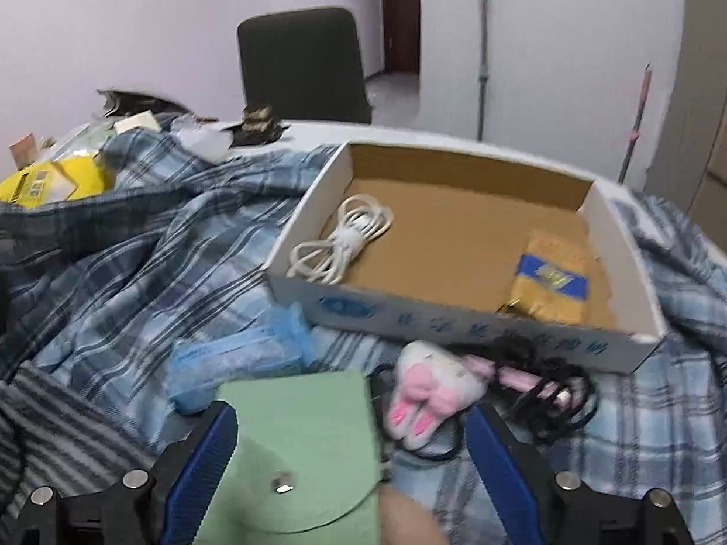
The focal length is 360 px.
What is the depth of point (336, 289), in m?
0.191
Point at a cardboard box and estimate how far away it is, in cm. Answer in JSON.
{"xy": [467, 225], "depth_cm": 27.8}
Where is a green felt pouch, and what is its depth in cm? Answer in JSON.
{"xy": [303, 465], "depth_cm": 13.0}
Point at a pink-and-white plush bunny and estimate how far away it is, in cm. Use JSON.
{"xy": [426, 389], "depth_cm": 16.0}
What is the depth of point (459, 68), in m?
1.061
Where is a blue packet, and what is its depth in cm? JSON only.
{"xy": [238, 354], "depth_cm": 17.6}
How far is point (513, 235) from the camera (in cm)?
26.7
